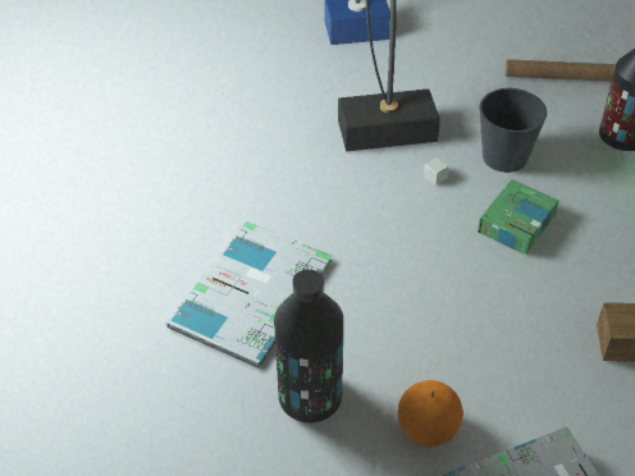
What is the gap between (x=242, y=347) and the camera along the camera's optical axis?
112.5 cm

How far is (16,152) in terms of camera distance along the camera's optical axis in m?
1.351

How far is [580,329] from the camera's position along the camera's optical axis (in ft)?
3.774

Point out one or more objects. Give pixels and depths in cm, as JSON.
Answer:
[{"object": "cup", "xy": [512, 115], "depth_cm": 133.0}]

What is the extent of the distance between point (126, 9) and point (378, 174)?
1.722 feet

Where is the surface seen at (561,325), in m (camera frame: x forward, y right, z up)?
(1.154, 0.279, -0.100)

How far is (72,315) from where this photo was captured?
1.169 metres

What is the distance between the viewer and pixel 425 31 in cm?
152.8

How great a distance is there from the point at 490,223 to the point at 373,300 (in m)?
0.177

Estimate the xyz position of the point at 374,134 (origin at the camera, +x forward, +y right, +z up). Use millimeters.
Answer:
(1332, 75, 136)

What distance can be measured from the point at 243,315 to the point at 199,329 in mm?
53

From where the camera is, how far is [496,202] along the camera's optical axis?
1247mm

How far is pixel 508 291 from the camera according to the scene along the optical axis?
3.899 ft

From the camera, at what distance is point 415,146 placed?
1356 mm

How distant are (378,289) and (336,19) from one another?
474 millimetres
